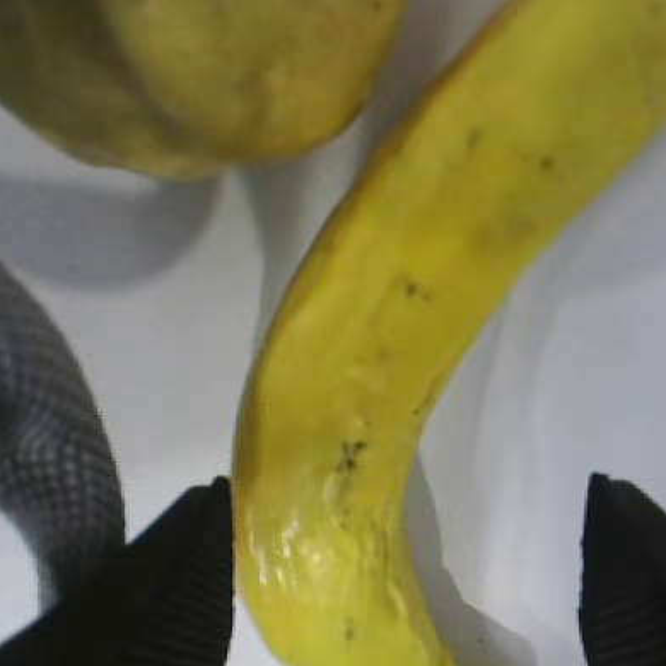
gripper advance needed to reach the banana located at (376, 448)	3 centimeters
